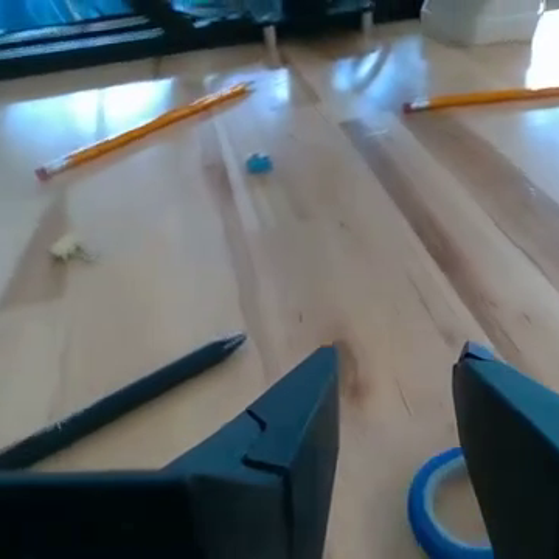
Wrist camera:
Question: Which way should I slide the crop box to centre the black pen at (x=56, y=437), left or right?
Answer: Left

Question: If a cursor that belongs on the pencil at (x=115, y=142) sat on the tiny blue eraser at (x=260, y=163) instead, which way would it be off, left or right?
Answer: Right

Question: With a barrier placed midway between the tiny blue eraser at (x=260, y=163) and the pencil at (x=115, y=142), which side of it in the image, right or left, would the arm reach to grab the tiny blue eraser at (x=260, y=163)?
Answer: Right

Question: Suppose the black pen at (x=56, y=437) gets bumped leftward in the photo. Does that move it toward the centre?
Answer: No

